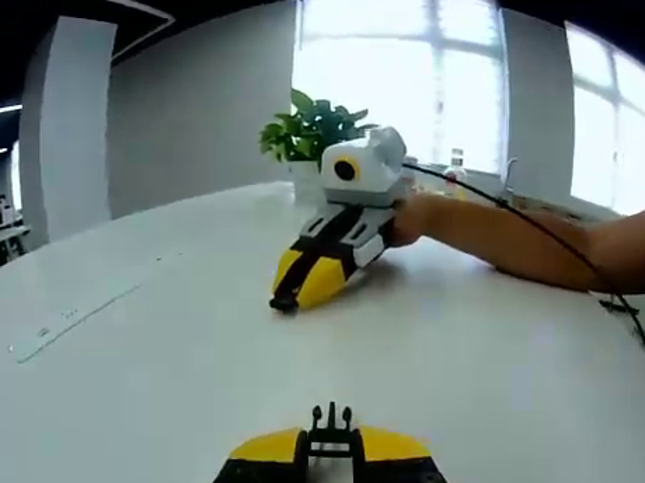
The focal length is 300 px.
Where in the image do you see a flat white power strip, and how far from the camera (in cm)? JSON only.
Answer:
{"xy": [70, 322], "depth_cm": 20.5}

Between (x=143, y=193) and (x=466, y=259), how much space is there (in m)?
3.094

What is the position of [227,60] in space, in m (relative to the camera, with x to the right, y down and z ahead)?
(-0.818, -1.654, 2.203)

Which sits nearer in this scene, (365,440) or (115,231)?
(365,440)

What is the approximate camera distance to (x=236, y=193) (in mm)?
1134

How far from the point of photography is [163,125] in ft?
8.002

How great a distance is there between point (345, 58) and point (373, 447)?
260.7cm

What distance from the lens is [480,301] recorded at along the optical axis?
0.880 feet

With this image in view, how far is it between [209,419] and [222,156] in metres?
2.575

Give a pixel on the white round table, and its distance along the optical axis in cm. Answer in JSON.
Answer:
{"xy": [140, 402], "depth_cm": 13.1}

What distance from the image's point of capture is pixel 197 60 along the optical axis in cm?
223.5

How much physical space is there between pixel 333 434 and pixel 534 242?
1.131 feet

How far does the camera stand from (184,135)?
2427 millimetres

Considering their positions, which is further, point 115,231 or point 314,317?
point 115,231

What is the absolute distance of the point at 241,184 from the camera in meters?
2.450

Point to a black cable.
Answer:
(533, 221)

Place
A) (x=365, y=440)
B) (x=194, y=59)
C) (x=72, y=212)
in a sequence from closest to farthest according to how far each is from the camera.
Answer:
(x=365, y=440), (x=72, y=212), (x=194, y=59)

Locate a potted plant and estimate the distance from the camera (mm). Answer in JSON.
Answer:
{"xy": [311, 129], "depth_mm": 878}

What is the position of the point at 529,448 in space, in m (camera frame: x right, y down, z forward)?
(0.112, 0.103, 0.099)

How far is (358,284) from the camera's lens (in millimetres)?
301

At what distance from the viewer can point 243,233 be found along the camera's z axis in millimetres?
510
